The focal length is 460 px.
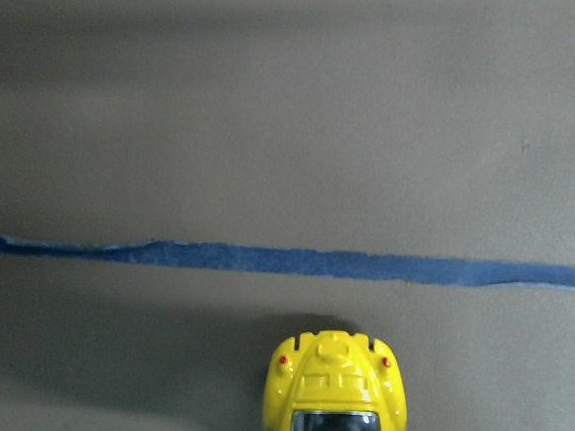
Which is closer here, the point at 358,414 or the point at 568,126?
the point at 358,414

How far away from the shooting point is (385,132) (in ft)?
0.52

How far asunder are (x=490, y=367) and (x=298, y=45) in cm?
13.3

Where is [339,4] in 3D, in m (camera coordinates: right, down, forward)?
(0.017, -0.071, 0.155)

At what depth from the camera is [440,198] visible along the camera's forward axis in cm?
15.9

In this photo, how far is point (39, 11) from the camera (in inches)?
6.43

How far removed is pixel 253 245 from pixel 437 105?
8.0cm

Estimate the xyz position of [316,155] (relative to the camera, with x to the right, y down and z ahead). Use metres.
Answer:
(0.010, -0.021, 0.161)

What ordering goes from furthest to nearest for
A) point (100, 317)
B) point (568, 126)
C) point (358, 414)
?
point (100, 317)
point (568, 126)
point (358, 414)

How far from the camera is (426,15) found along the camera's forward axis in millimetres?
153

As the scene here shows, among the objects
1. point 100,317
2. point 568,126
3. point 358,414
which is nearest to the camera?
point 358,414

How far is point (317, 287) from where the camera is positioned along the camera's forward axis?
167 mm

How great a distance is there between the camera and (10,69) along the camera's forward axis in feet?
0.55

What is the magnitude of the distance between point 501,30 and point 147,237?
142 millimetres

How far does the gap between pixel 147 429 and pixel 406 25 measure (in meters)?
0.18

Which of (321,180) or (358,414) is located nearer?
(358,414)

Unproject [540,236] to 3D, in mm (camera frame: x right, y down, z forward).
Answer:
(88, 7, 158)

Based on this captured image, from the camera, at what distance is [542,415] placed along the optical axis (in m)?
0.17

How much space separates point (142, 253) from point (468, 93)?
128 mm

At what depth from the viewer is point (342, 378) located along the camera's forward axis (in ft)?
0.44

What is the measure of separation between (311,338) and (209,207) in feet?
0.19

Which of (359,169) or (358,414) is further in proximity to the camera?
(359,169)

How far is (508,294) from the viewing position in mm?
161
